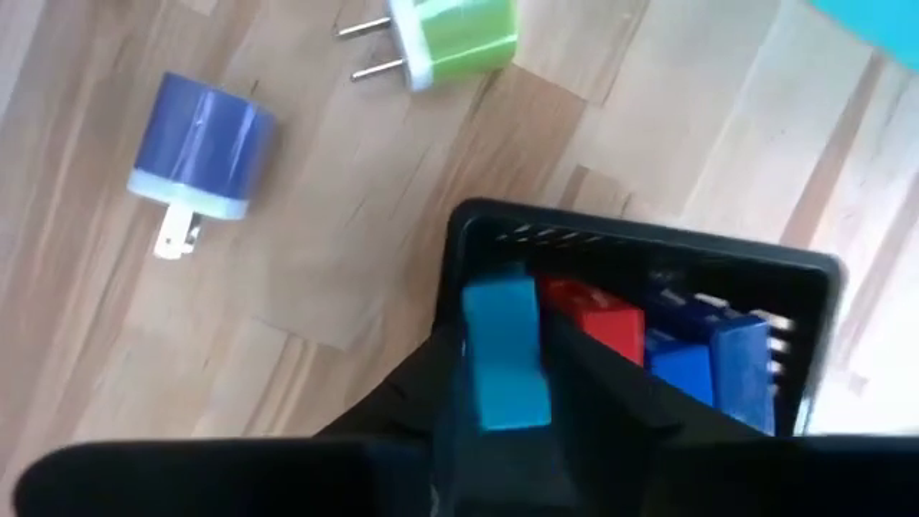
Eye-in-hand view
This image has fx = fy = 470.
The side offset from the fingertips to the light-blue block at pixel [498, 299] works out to 4 millimetres to the left.
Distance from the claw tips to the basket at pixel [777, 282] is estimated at 84 millimetres.
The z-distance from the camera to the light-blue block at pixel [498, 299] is 101 millimetres.
